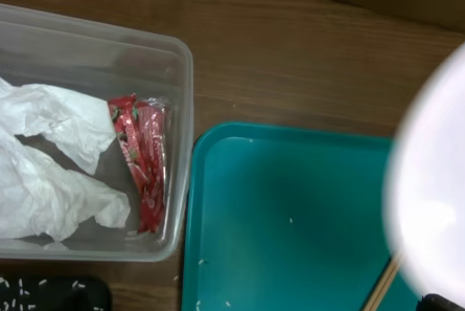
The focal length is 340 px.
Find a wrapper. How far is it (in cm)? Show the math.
Pixel: (141, 155)
Edge pixels: (134, 94), (162, 216)
Size in pixels = sqrt((162 - 134)**2 + (216 - 94)**2) = 125 px
Physical size ~ 12.4 cm
Depth = focal length * physical size / size in pixels = 340 * 12.4 / 125 = 33.7 cm
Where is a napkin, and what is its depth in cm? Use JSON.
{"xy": [26, 155], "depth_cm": 30.9}
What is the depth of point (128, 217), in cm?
33.9
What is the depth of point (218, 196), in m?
0.38
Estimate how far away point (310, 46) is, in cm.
43.4
